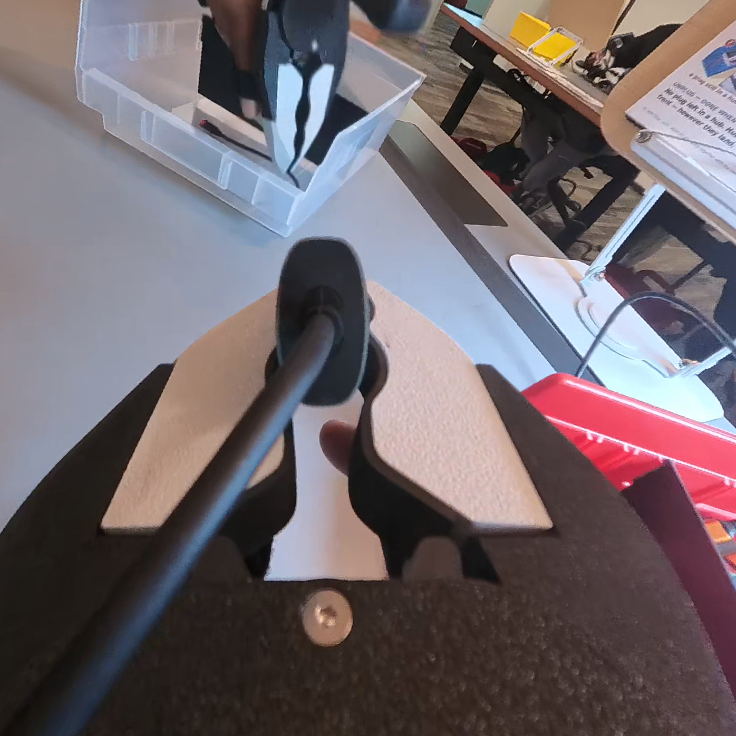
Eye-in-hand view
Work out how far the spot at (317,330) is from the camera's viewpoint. It's roughly 70 mm from the lens.
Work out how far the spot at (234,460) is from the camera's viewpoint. It's roughly 69 mm from the lens.
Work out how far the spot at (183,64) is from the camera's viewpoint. It's roughly 367 mm from the lens.
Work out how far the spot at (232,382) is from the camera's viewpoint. It's roughly 88 mm from the lens.
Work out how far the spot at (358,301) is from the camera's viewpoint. It's roughly 76 mm from the lens.
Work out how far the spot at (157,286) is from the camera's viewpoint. It's roughly 261 mm from the lens.
